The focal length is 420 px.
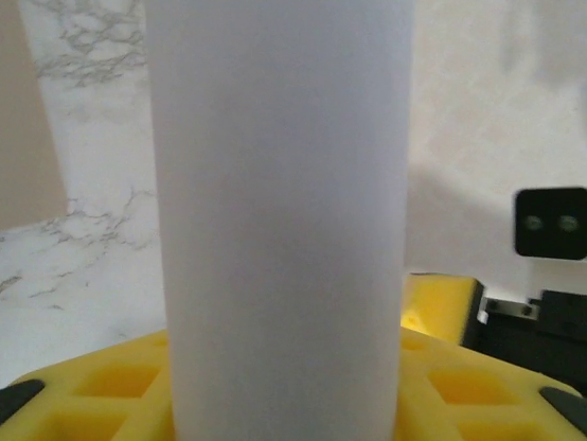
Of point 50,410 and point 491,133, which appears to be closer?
point 50,410

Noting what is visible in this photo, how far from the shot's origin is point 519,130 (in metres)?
0.512

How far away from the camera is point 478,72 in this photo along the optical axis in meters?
0.525

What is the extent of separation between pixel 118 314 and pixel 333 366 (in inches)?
11.30

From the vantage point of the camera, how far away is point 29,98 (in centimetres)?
26.2

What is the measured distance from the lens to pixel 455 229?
0.581m

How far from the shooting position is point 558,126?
0.488 m

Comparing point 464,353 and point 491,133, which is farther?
point 491,133

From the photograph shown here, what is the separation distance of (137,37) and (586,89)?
0.479 metres

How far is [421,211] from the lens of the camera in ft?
1.977

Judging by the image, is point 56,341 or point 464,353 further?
point 56,341

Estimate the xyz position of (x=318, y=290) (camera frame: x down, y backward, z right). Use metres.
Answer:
(0.009, -0.051, 0.003)

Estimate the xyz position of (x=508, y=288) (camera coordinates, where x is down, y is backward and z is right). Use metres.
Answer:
(0.091, -0.556, 0.287)

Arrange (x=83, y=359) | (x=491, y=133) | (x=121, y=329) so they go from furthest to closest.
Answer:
(x=491, y=133) > (x=121, y=329) > (x=83, y=359)

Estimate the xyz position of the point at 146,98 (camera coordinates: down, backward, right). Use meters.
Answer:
(-0.100, -0.334, -0.120)

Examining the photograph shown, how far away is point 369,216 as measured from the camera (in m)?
0.053

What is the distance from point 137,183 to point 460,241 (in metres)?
0.441

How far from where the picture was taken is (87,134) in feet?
0.956

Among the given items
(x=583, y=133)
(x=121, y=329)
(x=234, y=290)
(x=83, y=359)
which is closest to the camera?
(x=234, y=290)

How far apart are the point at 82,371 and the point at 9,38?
27.4 cm

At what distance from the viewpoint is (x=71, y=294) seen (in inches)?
10.87

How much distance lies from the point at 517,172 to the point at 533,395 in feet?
1.740

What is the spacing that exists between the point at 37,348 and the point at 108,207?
0.338 feet
